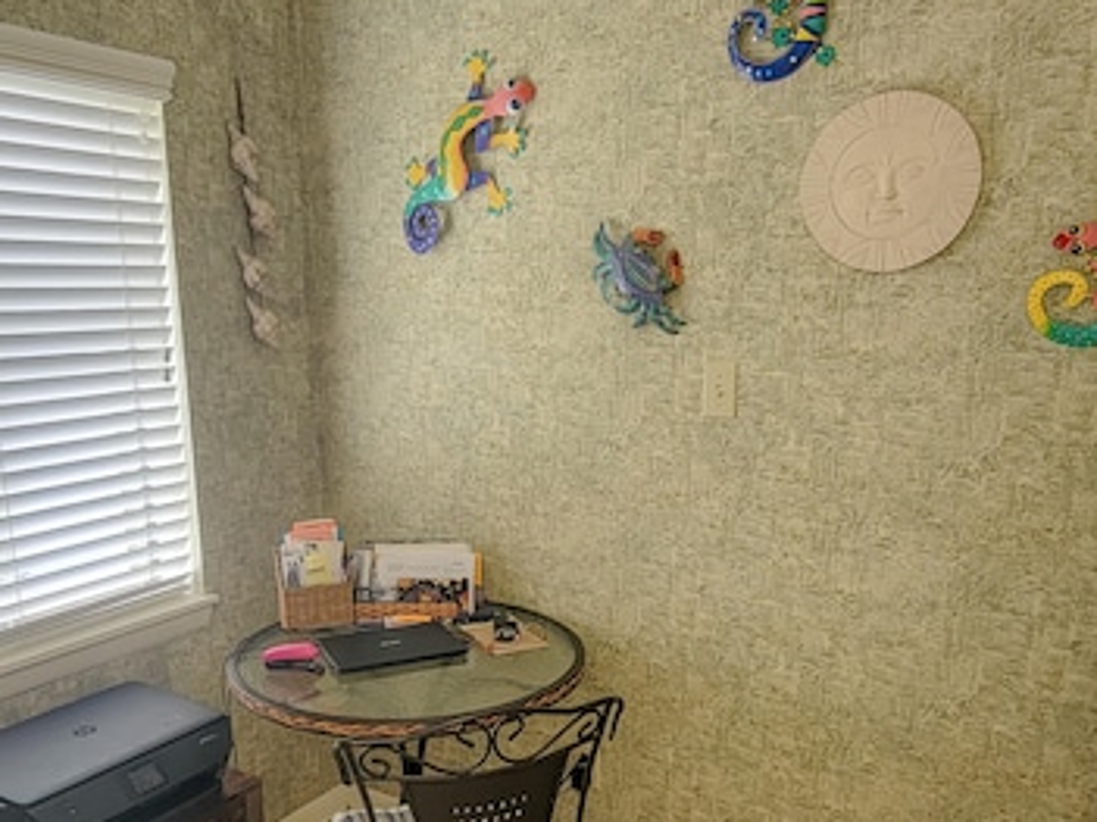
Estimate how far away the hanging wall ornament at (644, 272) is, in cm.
200.8
